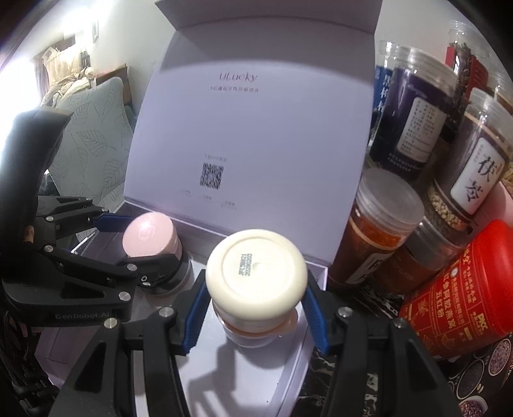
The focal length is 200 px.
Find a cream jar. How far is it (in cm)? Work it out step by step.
Pixel: (257, 274)
Endpoints: (207, 286), (307, 279)
Apparent span = √((307 - 207)² + (286 - 279)²) = 100 px
Actual span ≈ 4.7 cm
Distance = focal length · actual span / apparent span = 200 · 4.7 / 100 = 9.4 cm
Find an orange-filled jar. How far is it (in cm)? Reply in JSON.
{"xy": [387, 210], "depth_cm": 10.9}
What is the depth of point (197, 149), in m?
0.152
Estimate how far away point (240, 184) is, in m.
0.148
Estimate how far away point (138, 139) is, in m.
0.168
